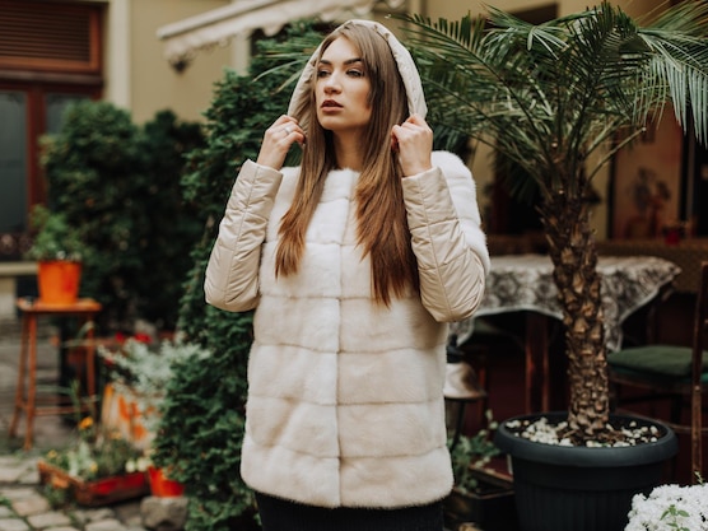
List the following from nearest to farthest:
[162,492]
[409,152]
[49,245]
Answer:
1. [409,152]
2. [162,492]
3. [49,245]

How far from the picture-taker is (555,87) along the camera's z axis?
3.59 meters

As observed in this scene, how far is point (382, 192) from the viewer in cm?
238

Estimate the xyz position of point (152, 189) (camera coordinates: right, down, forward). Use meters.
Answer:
(-1.65, -0.63, 8.25)

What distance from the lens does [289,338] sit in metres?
2.39

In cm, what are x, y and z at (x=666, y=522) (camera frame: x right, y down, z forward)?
(98, 81, 318)

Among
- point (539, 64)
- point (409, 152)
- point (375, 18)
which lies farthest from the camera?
point (375, 18)

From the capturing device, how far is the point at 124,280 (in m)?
8.04

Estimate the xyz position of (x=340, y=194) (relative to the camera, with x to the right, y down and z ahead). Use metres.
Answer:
(-0.03, -0.17, 2.46)

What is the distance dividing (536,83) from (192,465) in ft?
7.16

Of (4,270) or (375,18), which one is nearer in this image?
(375,18)

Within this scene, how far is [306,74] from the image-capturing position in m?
2.57

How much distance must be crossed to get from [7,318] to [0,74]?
2550 millimetres

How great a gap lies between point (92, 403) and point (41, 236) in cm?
153

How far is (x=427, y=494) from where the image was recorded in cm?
237

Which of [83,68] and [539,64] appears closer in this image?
[539,64]

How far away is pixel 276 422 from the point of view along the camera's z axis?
7.85 ft

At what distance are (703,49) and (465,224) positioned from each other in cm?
125

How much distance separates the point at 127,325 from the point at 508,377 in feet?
10.1

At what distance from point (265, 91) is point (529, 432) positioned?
181 cm

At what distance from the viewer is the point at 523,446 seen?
371 centimetres

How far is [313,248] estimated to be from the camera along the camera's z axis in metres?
2.38

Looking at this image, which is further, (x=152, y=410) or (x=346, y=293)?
(x=152, y=410)
